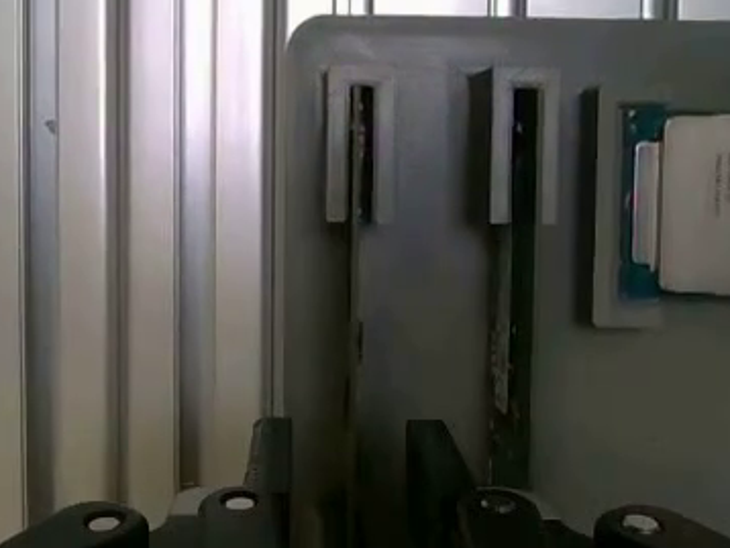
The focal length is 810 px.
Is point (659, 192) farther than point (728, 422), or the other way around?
point (728, 422)

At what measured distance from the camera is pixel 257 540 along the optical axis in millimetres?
101

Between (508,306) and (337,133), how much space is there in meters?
0.057

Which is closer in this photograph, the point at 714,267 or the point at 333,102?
the point at 333,102

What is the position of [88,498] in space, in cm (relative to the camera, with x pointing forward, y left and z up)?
(21.0, 7.3, -5.9)

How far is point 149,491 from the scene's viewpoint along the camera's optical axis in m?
0.212

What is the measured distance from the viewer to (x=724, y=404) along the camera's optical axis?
0.708 ft

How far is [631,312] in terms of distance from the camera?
0.200 meters

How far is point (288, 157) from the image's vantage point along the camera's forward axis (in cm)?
19.9

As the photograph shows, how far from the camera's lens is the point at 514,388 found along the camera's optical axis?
0.192 metres

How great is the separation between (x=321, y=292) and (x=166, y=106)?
0.062 m

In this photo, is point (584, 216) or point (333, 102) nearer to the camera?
point (333, 102)

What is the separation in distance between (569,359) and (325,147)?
0.082 metres

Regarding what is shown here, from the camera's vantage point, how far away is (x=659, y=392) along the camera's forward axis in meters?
0.214

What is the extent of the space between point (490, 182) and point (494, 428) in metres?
0.065

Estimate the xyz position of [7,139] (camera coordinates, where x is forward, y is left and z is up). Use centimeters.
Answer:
(19.7, 9.2, 3.4)

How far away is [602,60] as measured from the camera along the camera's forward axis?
201mm
